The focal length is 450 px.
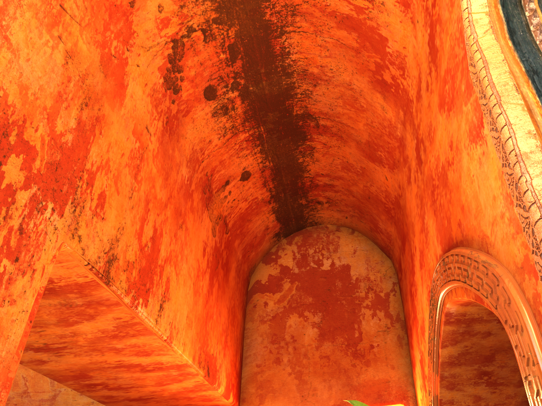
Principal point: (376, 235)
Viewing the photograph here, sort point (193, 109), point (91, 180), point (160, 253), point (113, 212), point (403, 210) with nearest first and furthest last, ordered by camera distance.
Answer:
point (91, 180), point (113, 212), point (160, 253), point (193, 109), point (403, 210)

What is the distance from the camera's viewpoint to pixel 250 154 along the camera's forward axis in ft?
16.3

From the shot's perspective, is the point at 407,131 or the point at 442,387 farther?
the point at 407,131

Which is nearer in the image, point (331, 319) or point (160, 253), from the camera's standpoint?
point (160, 253)

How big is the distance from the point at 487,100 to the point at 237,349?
4.55 metres

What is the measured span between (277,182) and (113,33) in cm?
283

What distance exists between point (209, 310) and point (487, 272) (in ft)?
10.5

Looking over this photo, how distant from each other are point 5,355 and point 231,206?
3.43m

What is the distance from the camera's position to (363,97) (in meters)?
4.48

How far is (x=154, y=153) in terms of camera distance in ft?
11.1

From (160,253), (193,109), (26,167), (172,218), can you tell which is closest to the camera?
(26,167)

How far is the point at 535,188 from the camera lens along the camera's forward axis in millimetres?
1442

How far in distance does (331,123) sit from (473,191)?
303cm

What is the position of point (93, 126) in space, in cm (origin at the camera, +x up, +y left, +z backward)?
(62, 164, -256)

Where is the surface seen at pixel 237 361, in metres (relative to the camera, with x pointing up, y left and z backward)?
(-1.49, 1.64, -5.30)

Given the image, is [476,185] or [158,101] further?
[158,101]

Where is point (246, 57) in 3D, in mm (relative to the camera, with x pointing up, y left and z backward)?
(1629, 1246, -4136)

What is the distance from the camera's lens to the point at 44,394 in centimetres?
529

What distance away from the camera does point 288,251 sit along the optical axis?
6.41 m

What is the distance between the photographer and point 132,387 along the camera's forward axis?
4.11 m

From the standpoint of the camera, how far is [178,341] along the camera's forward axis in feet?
11.7

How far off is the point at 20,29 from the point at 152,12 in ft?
4.55

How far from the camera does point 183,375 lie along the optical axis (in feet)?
13.1
